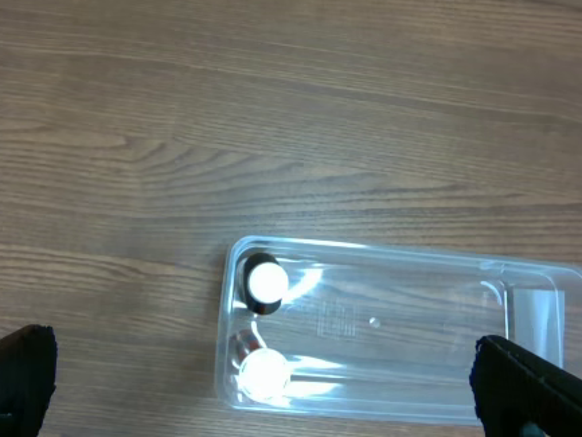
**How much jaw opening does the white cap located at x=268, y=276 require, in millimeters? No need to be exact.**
It measures about 30 millimetres.

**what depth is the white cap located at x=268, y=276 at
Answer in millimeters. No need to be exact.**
Roughly 325 millimetres.

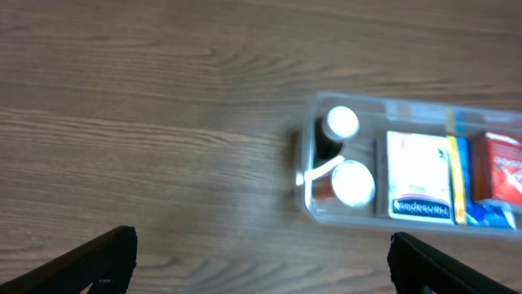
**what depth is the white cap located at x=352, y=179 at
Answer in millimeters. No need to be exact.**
Roughly 214 millimetres.

